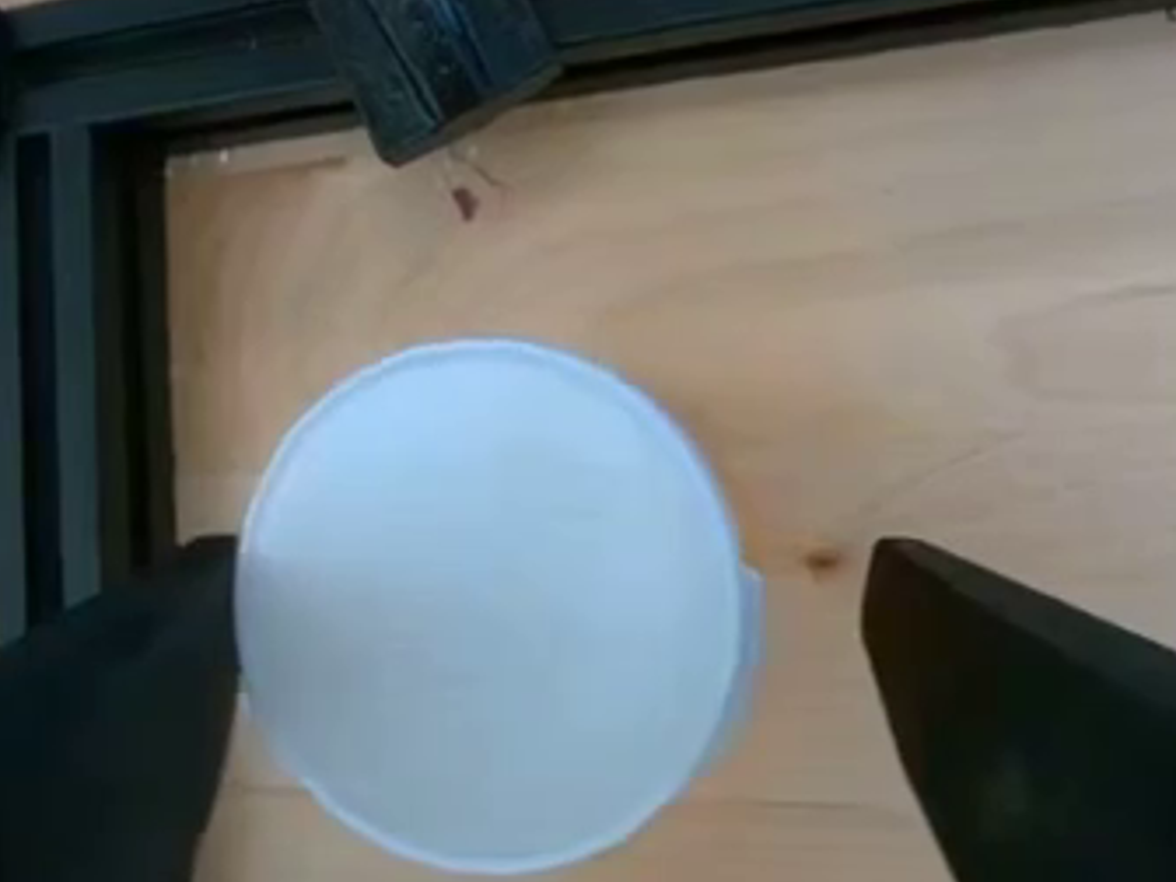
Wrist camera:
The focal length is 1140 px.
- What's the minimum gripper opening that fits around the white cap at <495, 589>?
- 44 millimeters.
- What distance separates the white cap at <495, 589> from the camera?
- 94 millimeters.
